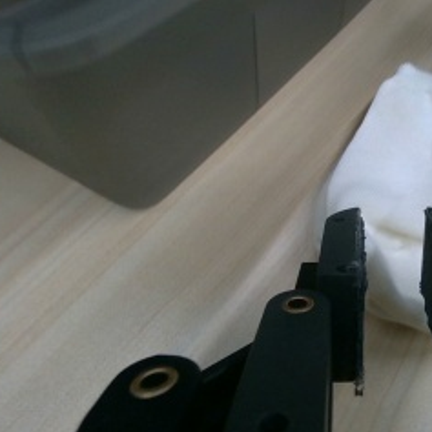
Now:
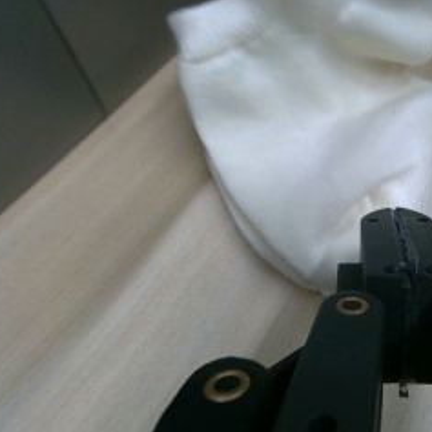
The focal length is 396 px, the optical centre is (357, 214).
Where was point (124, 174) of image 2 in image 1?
[275, 154]
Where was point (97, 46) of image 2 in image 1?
[270, 58]
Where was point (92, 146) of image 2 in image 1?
[249, 132]
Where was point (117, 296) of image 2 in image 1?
[279, 240]
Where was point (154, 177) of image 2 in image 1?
[297, 158]
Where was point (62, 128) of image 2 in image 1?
[237, 116]
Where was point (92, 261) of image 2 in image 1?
[258, 215]
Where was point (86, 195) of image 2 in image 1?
[249, 168]
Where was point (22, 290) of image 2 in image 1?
[212, 230]
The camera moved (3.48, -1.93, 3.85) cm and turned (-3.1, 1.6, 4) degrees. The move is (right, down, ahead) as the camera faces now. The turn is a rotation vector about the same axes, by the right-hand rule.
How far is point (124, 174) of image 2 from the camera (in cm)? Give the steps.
In image 1: (275, 154)
Lens distortion: small
Corrected for the turn = (275, 154) rotated by (3.1, -1.6, -4) degrees = (258, 138)
Disparity in x = 258 - 124 = 134 px
Pixels from centre = 258 - 357 = -99 px
Depth = (focal length · move right - pixels from centre · move ahead) / disparity = (396 · 3.48 - (-99) · 3.85) / 134 = (1378.08 - (-381.15)) / 134 = 1759.23 / 134 = 13.1 cm
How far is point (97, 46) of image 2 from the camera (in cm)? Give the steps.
In image 1: (270, 58)
Lens distortion: small
Corrected for the turn = (270, 58) rotated by (3.1, -1.6, -4) degrees = (244, 39)
Disparity in x = 244 - 97 = 147 px
Pixels from centre = 244 - 357 = -113 px
Depth = (focal length · move right - pixels from centre · move ahead) / disparity = (396 · 3.48 - (-113) · 3.85) / 147 = (1378.08 - (-435.05)) / 147 = 1813.13 / 147 = 12.3 cm
